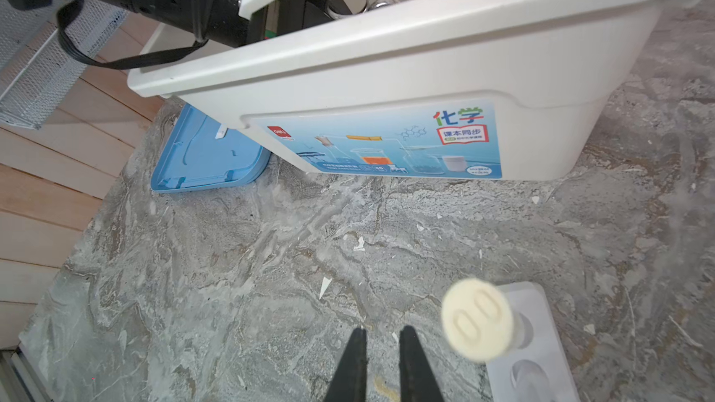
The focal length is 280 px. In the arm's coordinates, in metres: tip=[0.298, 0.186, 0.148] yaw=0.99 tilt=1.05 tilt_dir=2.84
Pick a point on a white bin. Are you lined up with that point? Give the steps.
White bin: at (391, 65)
Going straight down, the gripper lands at: (458, 348)
Offset right in the image ~ 0.013 m, ignoring height (the point only appears left of the landing spot because of the viewpoint)
Offset up in the image ~ 0.104 m
Image right, in the arm's axes = (cos(yaw), sin(yaw)) = (cos(0.99), sin(0.99)) = (0.549, 0.836)
Image up, in the arm's axes = (-sin(yaw), cos(yaw)) = (-0.836, 0.549)
Move = offset right * image right + offset up * image up = 0.013 * (0.549, 0.836) + 0.104 * (-0.836, 0.549) = (-0.080, 0.068) m
New position = tip + move = (0.298, 0.186) + (-0.080, 0.068) = (0.218, 0.254) m
Length of the move = sqrt((-0.080)**2 + 0.068**2) = 0.105 m
Lined up (within 0.02 m)? 0.105 >= 0.02, so no
